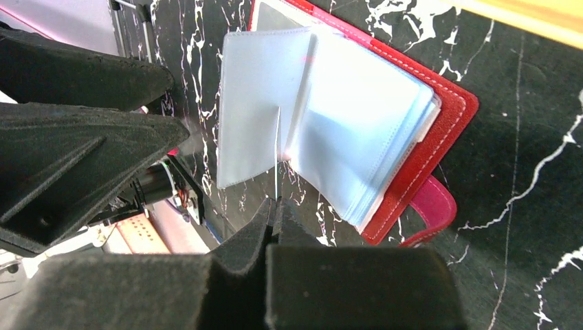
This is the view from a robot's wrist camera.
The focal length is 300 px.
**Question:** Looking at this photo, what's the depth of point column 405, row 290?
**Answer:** It's 0.031 m away.

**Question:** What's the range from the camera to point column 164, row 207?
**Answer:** Roughly 0.686 m.

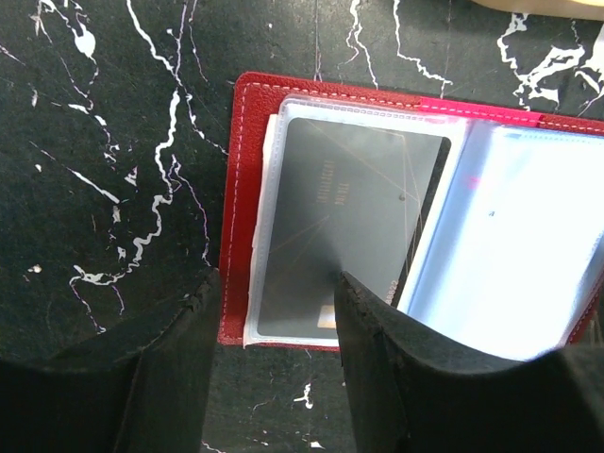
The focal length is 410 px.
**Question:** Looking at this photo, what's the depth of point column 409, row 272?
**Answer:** It's 0.154 m away.

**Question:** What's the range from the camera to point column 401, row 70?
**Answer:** Roughly 0.130 m.

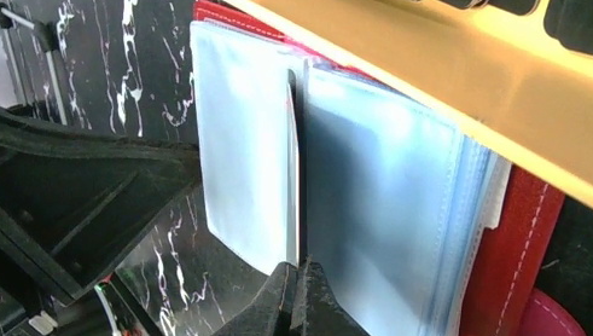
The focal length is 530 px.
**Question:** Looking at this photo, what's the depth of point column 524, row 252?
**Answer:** It's 0.121 m away.

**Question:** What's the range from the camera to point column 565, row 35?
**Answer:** Roughly 0.094 m.

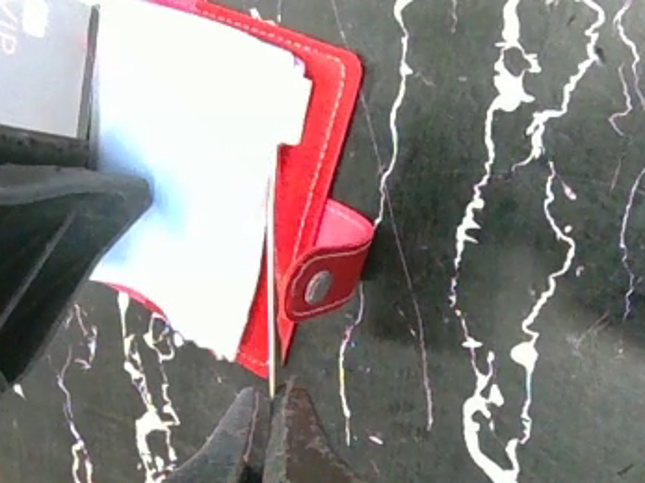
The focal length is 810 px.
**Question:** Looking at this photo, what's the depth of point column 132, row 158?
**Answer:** It's 0.260 m away.

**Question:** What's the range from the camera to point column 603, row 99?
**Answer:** Roughly 0.194 m.

